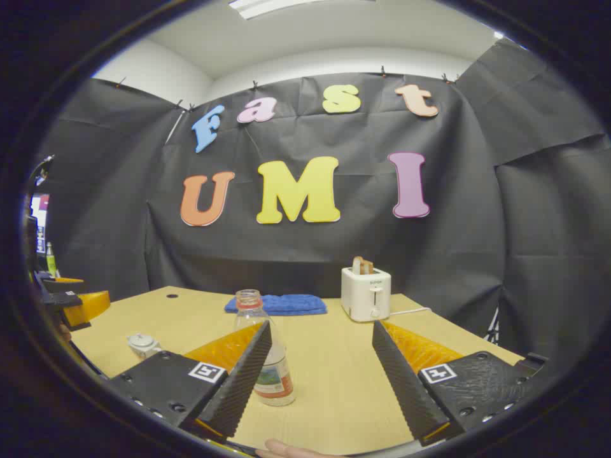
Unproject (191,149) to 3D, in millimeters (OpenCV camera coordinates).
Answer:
(-744, -574, 1073)

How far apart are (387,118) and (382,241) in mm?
677

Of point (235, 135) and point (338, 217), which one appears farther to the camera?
point (235, 135)

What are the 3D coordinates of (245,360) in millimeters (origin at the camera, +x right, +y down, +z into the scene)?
(-35, 79, 84)

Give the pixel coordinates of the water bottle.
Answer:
(270, 356)

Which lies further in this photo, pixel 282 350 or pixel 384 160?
pixel 384 160

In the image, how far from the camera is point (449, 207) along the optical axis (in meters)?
0.653

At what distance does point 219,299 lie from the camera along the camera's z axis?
2.425ft

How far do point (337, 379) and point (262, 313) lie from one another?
0.756ft

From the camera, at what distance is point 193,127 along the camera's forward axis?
45.66 inches

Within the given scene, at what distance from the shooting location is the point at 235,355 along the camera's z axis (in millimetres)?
89

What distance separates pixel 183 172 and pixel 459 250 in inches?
58.26

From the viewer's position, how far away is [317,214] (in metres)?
0.802

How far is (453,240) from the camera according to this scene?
0.637m

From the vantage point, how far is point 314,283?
2.569ft

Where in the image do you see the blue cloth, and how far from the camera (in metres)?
(276, 303), 0.648 metres

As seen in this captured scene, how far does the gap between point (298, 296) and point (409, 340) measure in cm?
67.8

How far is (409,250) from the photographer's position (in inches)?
27.95

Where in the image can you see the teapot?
(142, 343)

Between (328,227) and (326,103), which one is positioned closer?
(328,227)
